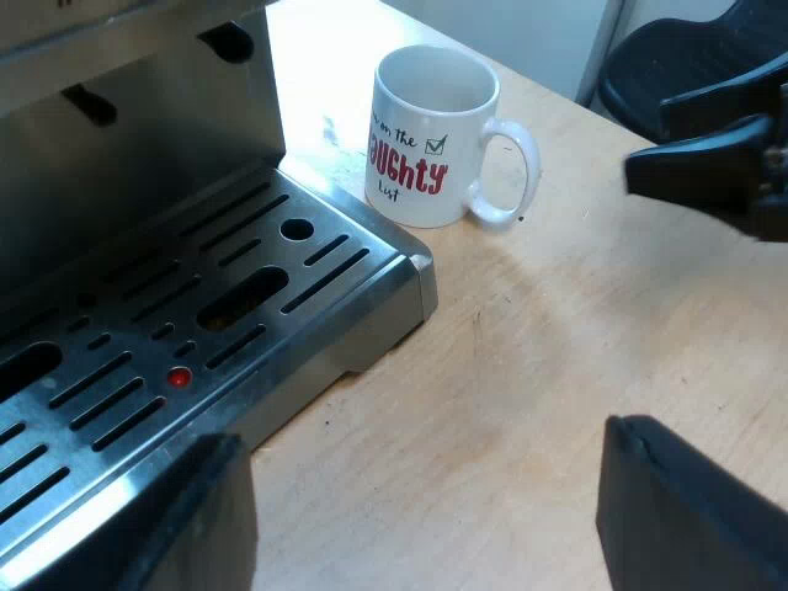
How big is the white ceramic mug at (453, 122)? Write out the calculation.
Physical span: about 11.3 cm
Edges: (453, 49), (453, 221)
Span in pixels = 221 - 49 = 172 px
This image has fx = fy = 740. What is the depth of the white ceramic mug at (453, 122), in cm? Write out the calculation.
Depth = focal length * physical span / span in pixels = 740 * 11.3 / 172 = 48.6 cm
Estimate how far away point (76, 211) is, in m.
0.365
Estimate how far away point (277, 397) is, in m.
0.362
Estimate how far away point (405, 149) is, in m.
0.472
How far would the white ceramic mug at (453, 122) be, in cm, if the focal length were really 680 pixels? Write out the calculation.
Depth = focal length * physical span / span in pixels = 680 * 11.3 / 172 = 44.7 cm
